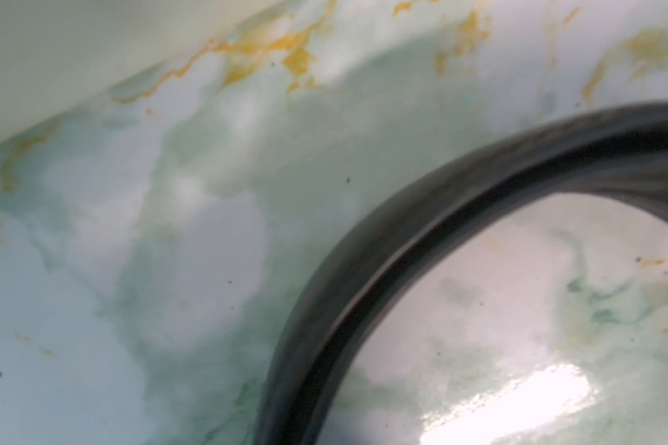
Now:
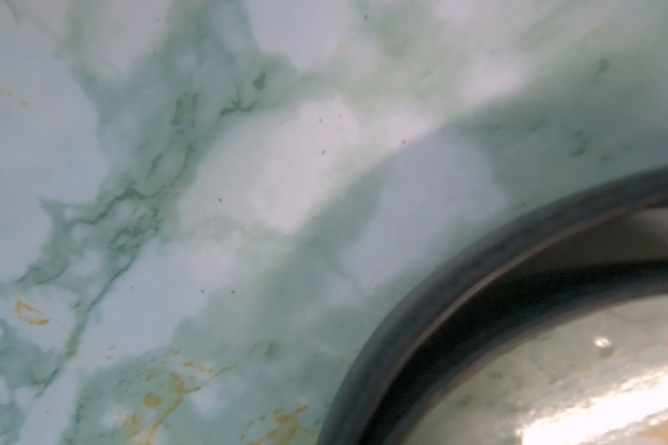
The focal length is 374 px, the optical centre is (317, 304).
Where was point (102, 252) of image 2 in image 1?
out of view
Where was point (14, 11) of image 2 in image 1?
[47, 258]
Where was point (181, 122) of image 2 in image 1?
[245, 403]
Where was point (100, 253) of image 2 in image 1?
out of view
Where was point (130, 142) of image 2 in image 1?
[183, 411]
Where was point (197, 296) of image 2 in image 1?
out of view
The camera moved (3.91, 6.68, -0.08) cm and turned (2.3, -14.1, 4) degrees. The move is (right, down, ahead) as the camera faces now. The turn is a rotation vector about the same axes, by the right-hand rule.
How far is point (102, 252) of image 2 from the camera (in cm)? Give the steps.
Same point in image 1: out of view, so can't triangulate
Estimated depth ≈ 10.0 cm
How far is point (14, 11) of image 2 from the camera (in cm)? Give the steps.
Same point in image 1: (47, 258)
Lens distortion: small, but non-square pixels can throw off triangulation
Estimated depth ≈ 9.4 cm
